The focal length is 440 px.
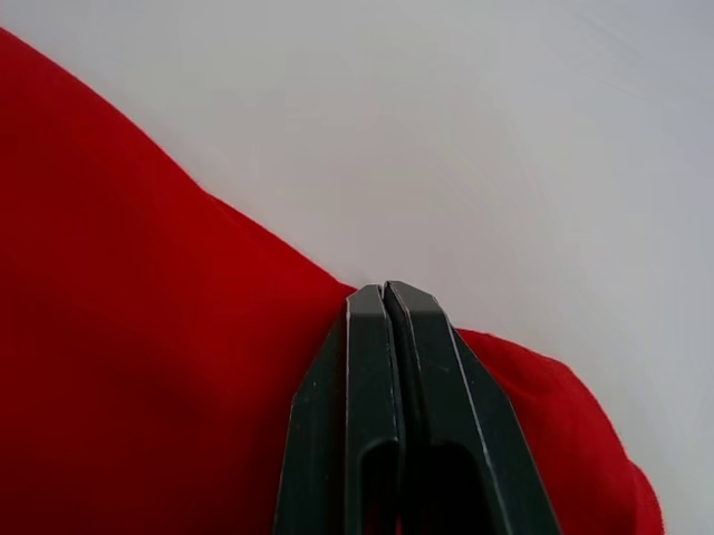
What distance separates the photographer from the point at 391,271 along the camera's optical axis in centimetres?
10.2

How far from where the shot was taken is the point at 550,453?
80 millimetres

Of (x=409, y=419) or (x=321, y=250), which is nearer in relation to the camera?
(x=409, y=419)

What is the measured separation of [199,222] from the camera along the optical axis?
0.095m

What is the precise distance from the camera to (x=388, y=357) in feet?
0.214

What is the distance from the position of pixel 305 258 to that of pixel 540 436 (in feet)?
0.199

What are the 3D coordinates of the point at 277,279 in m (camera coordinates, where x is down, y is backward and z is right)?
(0.003, -0.097, -0.017)

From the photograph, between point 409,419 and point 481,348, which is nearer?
point 409,419

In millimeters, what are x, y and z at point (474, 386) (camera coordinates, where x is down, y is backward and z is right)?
(17, -61, 17)

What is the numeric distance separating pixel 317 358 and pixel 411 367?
1.5 centimetres

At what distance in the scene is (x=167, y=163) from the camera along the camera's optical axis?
9.9cm

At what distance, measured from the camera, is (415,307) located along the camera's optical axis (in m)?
0.075

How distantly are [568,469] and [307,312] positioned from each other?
59 mm

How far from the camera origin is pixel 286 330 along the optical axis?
0.304ft

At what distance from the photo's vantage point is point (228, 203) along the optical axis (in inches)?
3.79

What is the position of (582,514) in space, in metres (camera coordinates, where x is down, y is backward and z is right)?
(0.042, -0.073, 0.038)

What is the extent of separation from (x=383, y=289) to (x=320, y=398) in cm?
3.7

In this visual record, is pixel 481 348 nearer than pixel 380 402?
No

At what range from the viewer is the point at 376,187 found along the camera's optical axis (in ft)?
0.381

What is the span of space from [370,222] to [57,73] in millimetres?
80
